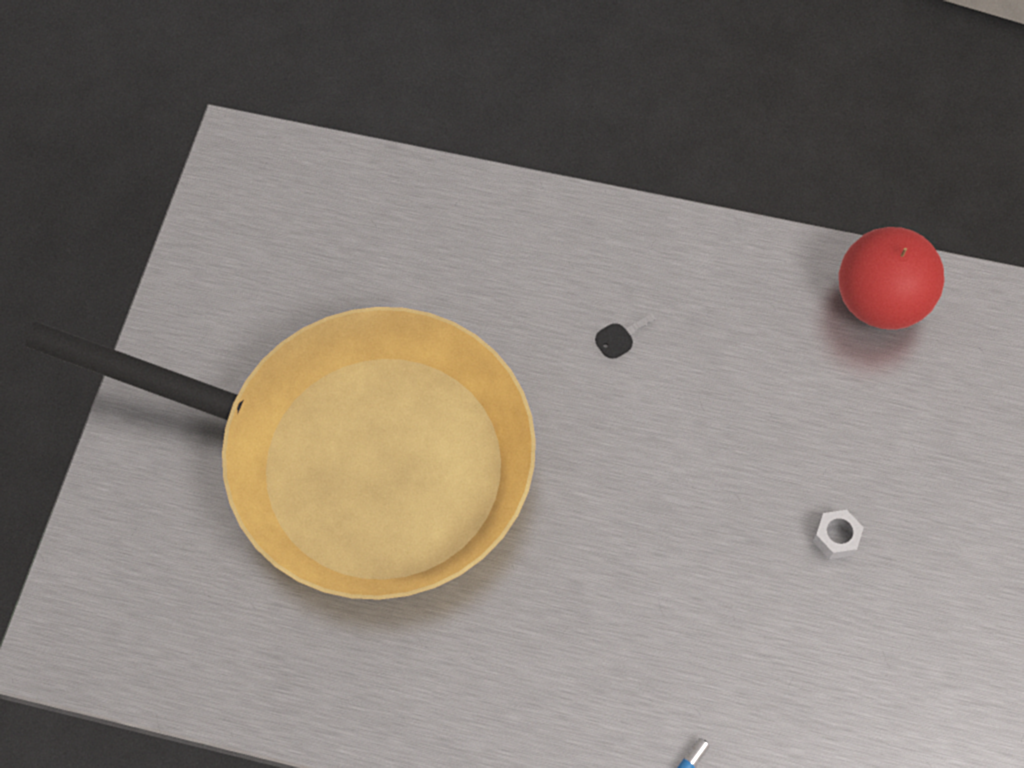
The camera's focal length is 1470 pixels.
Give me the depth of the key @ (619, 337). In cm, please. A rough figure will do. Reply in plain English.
It's about 121 centimetres away.
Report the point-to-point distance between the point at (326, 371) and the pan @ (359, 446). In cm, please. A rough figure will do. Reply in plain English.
They're about 7 centimetres apart.
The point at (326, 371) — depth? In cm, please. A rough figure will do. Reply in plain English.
119 centimetres or so.
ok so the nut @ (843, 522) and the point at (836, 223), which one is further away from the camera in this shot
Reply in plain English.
I'd go with the point at (836, 223).
